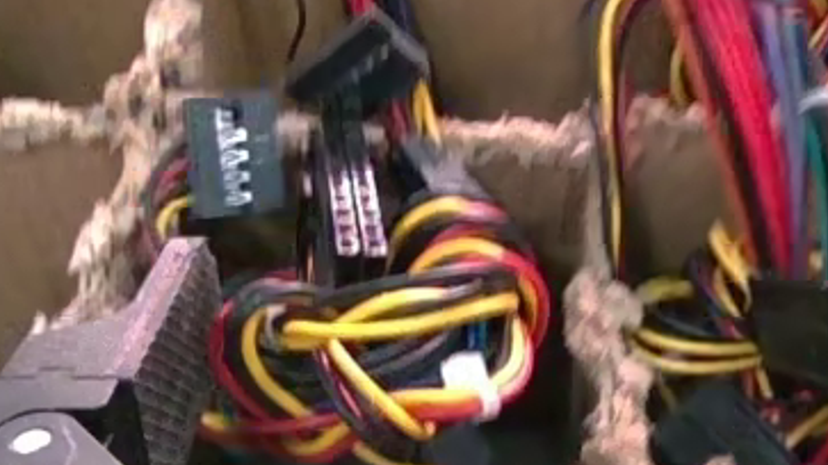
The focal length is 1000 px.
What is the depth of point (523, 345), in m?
0.145
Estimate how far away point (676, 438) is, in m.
0.154
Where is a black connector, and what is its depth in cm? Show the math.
Location: (236, 174)
Opposite edges: (188, 159), (279, 152)
Apparent size = sqrt((279 - 188)**2 + (159 - 152)**2) = 91 px
Physical size ~ 1.6 cm
Distance = focal length * physical size / apparent size = 1000 * 1.6 / 91 = 17.6 cm
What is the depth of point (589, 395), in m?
0.162
